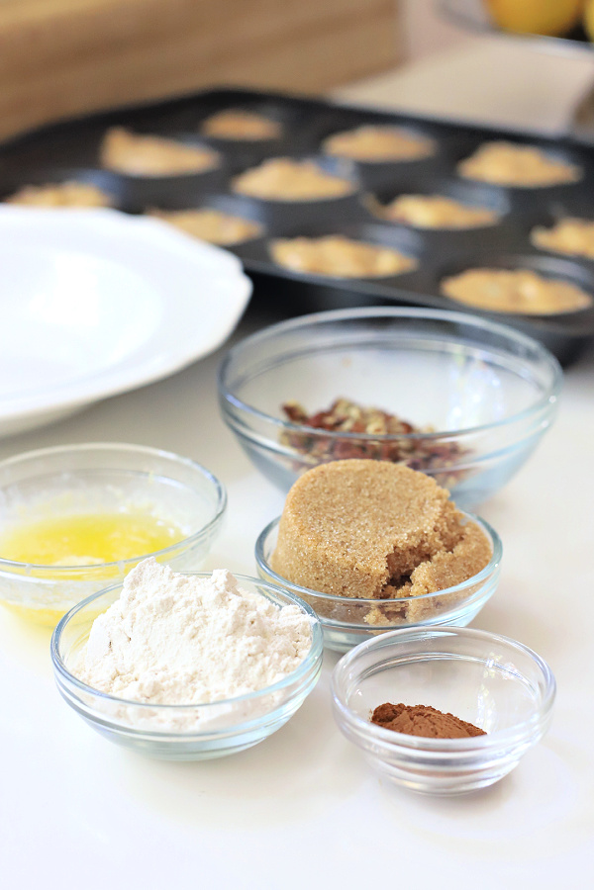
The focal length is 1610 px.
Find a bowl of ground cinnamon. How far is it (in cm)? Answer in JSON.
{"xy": [443, 706], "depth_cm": 52.1}
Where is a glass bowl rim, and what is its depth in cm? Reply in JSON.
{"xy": [389, 312], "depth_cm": 73.0}
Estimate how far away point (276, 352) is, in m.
0.726
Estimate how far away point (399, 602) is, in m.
0.532
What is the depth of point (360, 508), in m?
0.557
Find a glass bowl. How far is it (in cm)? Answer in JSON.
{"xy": [400, 381], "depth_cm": 72.6}
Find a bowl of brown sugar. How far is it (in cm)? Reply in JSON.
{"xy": [378, 551], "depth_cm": 53.8}
